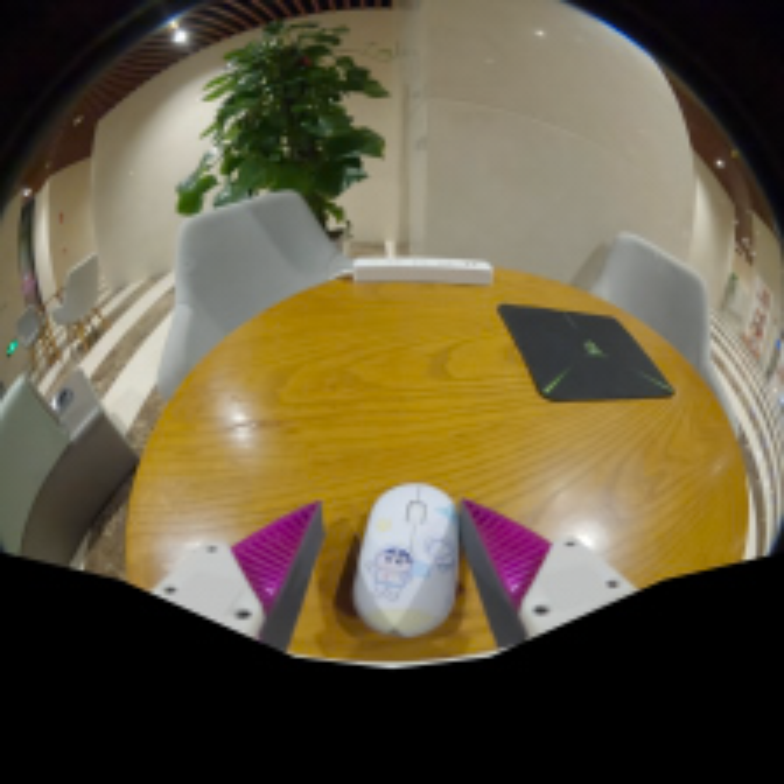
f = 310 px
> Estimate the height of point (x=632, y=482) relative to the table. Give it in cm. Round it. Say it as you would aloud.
zero centimetres
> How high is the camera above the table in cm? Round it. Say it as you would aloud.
twenty centimetres
